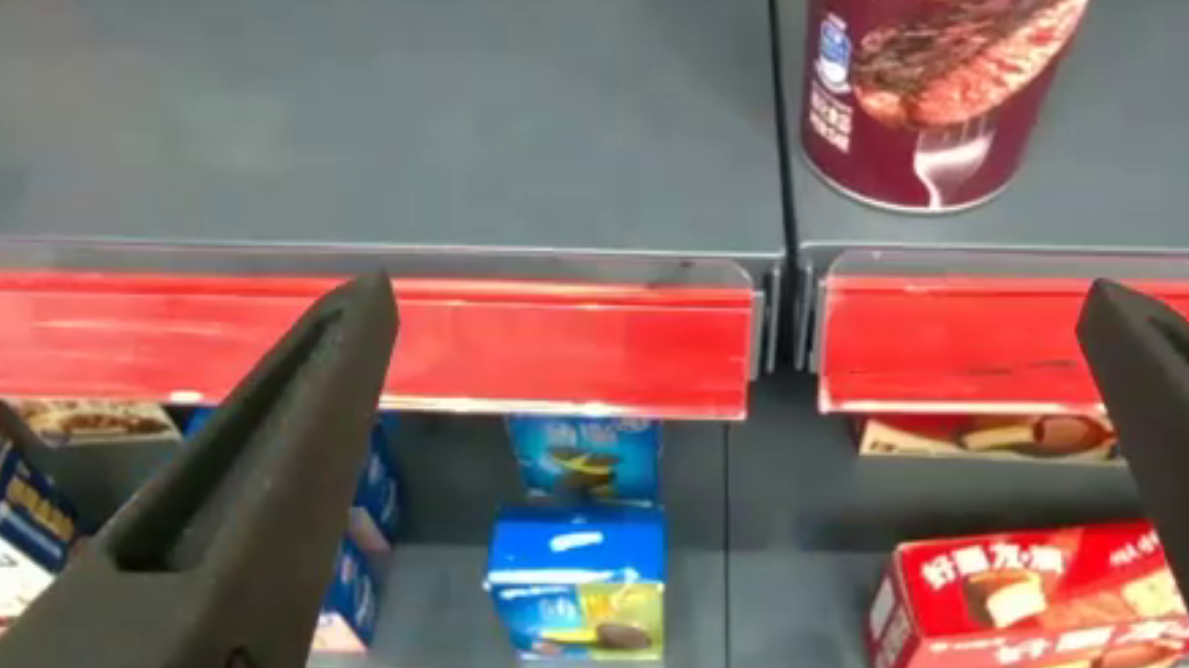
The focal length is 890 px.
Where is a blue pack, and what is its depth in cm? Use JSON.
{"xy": [579, 560], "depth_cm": 47.3}
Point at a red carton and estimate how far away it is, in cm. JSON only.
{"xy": [1045, 606], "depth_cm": 47.6}
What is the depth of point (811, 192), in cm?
24.7
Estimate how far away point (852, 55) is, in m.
0.21
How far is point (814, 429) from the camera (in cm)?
65.0
